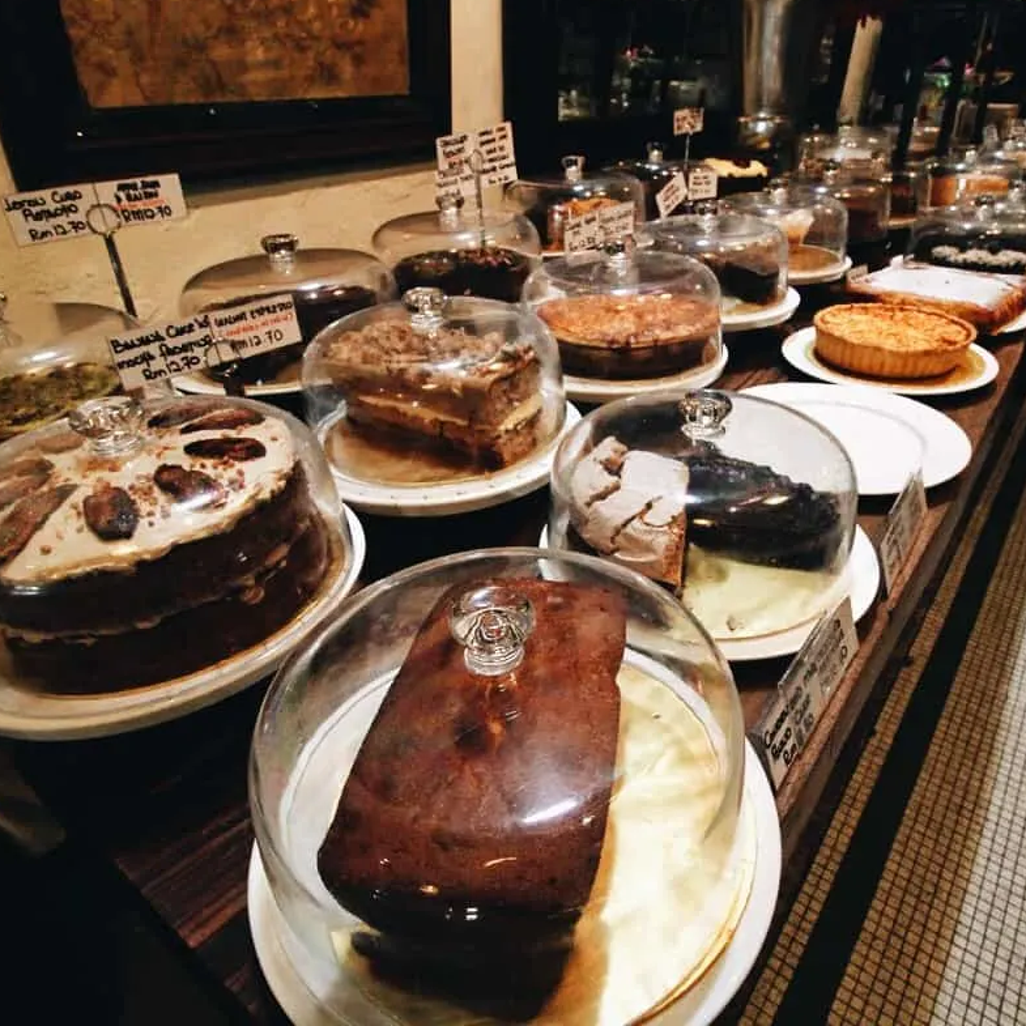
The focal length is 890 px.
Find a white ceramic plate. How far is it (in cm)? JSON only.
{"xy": [128, 702], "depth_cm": 56.2}
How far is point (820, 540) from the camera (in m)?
0.721
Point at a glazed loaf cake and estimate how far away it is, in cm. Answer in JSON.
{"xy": [485, 783], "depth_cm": 45.3}
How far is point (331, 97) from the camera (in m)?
1.216
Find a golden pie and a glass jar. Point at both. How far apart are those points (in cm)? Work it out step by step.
Golden pie: at (890, 340), depth ≈ 112.7 cm
Glass jar: at (130, 549), depth ≈ 57.2 cm
Difference in the image plane ≈ 74.0 cm
Depth difference = 112.7 - 57.2 = 55.5 cm
Straight-line distance = sqrt(difference in the image plane^2 + depth difference^2) = sqrt(74.0^2 + 55.5^2) = 92.5 cm
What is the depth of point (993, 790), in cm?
108.7
